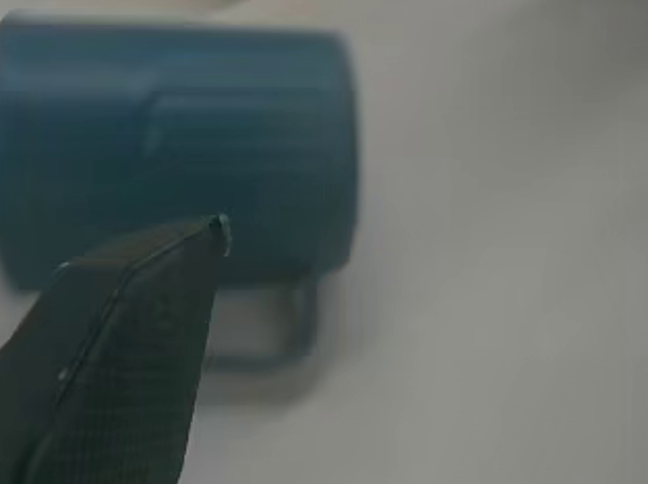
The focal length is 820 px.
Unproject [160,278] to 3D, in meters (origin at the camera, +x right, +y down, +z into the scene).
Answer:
(-0.016, 0.003, 0.083)

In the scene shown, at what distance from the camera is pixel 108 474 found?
72mm

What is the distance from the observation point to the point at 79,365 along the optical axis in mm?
68

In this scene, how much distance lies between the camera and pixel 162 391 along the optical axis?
83 mm

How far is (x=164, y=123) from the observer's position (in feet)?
0.646

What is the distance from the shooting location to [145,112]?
0.197 m

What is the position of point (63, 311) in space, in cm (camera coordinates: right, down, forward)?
(-2.2, 0.6, 7.3)

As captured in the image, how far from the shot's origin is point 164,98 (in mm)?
198

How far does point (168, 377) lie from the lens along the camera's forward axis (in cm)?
8.5

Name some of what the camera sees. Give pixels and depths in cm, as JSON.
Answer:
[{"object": "mug", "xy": [170, 137], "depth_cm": 19.7}]

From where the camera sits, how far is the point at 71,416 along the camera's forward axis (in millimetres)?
66
